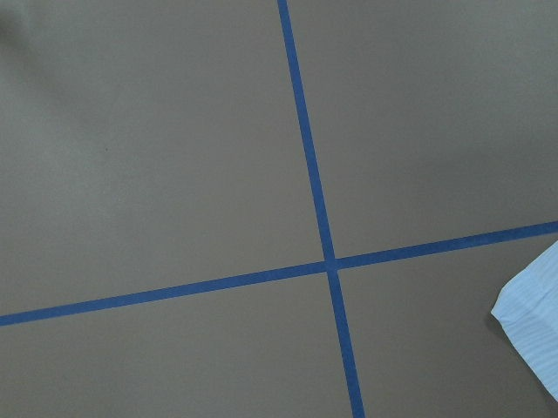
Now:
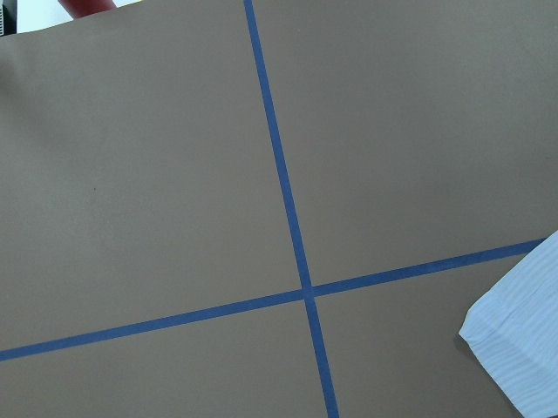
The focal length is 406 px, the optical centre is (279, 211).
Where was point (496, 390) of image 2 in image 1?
[528, 373]
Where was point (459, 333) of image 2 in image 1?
[492, 312]
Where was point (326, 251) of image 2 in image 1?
[352, 222]
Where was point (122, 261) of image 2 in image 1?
[134, 226]
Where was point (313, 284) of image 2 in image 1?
[337, 256]
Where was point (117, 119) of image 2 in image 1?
[130, 76]
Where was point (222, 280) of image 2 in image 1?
[240, 249]
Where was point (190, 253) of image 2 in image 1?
[206, 220]
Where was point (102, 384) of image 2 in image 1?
[110, 353]
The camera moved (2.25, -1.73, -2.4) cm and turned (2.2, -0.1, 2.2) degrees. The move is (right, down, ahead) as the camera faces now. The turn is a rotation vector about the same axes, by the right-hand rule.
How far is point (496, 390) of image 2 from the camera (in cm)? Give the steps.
Match in image 1: (528, 373)
Lens distortion: small
With the camera's turn undone = (528, 373) rotated by (-2.2, 0.1, -2.2) degrees = (539, 382)
Disparity in x = 539 - 496 = 43 px
Pixels from centre = 539 - 279 = 260 px
Depth = (focal length × move right - pixels from centre × move ahead) / disparity = (406 × 2.25 - 260 × (-2.4)) / 43 = (913.5 - (-624)) / 43 = 1537.5 / 43 = 35.8 cm
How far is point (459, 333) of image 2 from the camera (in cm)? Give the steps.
Match in image 1: (492, 312)
Lens distortion: small
With the camera's turn undone = (492, 312) rotated by (-2.2, 0.1, -2.2) degrees = (499, 320)
Disparity in x = 499 - 459 = 40 px
Pixels from centre = 499 - 279 = 220 px
Depth = (focal length × move right - pixels from centre × move ahead) / disparity = (406 × 2.25 - 220 × (-2.4)) / 40 = (913.5 - (-528)) / 40 = 1441.5 / 40 = 36.0 cm
